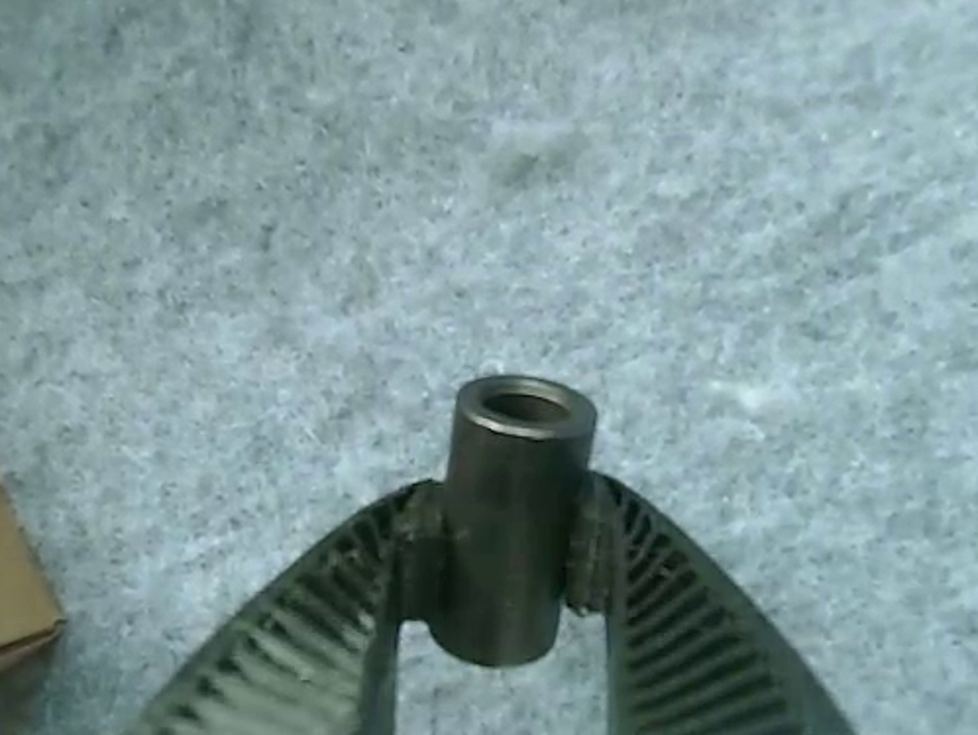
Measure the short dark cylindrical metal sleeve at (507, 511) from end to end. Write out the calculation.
Actual size: about 3.8 cm
Edges: (477, 663), (535, 378)
Apparent size = sqrt((535 - 477)^2 + (663 - 378)^2) = 291 px
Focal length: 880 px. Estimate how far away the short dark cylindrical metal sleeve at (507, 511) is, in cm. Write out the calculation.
Distance from the camera = focal length * actual size / apparent size = 880 * 3.8 / 291 = 11.5 cm
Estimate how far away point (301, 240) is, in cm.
16.6
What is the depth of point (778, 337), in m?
0.147
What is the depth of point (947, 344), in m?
0.141
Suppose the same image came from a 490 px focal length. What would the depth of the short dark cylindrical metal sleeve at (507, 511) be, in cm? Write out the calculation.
Distance from the camera = focal length * actual size / apparent size = 490 * 3.8 / 291 = 6.4 cm
